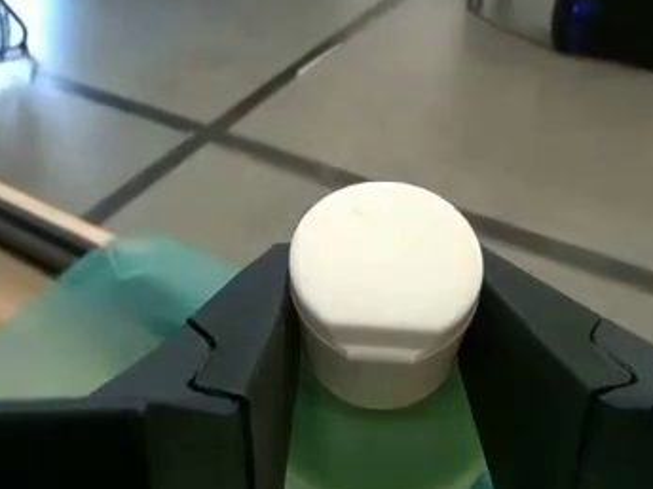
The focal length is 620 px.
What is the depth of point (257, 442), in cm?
6.6
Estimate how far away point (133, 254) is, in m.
0.253
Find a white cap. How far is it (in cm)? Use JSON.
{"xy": [384, 247], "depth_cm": 8.9}
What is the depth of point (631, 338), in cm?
7.1
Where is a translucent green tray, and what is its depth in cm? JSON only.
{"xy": [380, 461], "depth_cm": 9.5}
